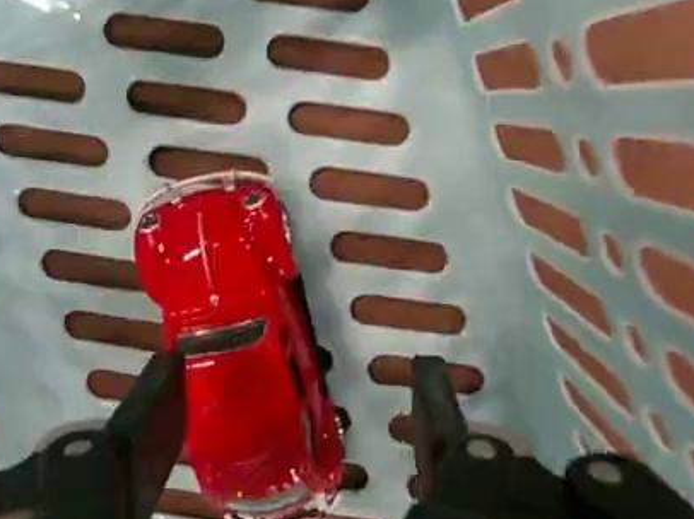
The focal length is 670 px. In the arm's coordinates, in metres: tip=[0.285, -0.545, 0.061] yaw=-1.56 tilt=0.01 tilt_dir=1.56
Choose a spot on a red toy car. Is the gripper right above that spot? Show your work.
Red toy car: pixel (235, 350)
Spot straight below the gripper: (311, 326)
Gap right in the image ≈ -0.020 m
Gap up in the image ≈ -0.002 m
Image right, in the arm's axes = (cos(yaw), sin(yaw)) = (cos(-1.56), sin(-1.56)) = (0.011, -1.000)
Image up, in the arm's axes = (-sin(yaw), cos(yaw)) = (1.000, 0.011)
Move = gap right * image right + gap up * image up = -0.020 * (0.011, -1.000) + (-0.002) * (1.000, 0.011) = (-0.002, 0.020) m
Goal = tip + move = (0.285, -0.545) + (-0.002, 0.020) = (0.283, -0.525) m
Distance to move = sqrt((-0.002)^2 + 0.020^2) = 0.02010 m
Lined up (within 0.02 m)? 0.02010 >= 0.02, so no
